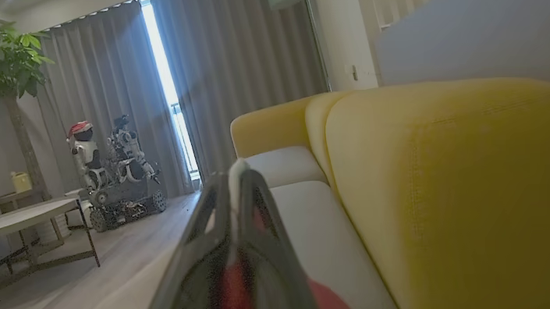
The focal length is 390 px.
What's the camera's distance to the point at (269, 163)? In this image, the depth of the point at (269, 163) is roughly 93.4 in.
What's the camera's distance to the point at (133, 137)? In this image, the depth of the point at (133, 137) is roughly 141.5 in.
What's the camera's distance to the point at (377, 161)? In this image, the depth of the point at (377, 161) is roughly 27.5 in.
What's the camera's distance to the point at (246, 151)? In this image, the depth of the point at (246, 151) is roughly 120.2 in.
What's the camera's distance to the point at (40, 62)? In this image, the depth of the point at (40, 62) is roughly 129.4 in.
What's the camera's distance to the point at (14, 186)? In this image, the depth of the point at (14, 186) is roughly 115.5 in.
